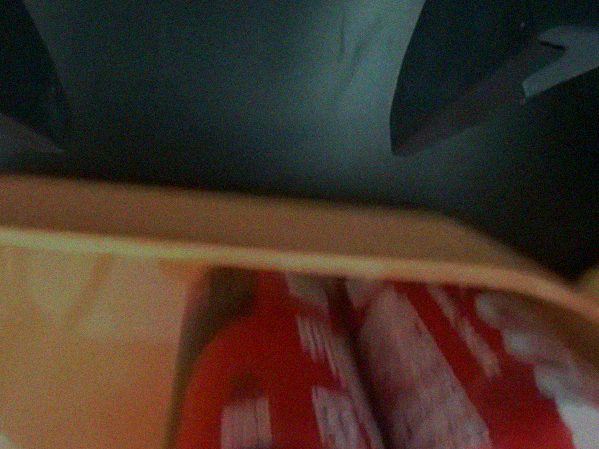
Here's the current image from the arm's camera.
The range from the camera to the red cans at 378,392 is 149 mm.
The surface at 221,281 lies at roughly 175 mm from the camera.
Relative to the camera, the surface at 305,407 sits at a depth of 117 mm.
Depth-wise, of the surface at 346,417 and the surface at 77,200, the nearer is the surface at 346,417.
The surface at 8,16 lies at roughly 81 mm from the camera.
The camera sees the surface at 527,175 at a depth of 207 mm.
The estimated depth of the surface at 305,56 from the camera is 177 mm.
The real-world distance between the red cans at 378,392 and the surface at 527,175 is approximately 118 mm.
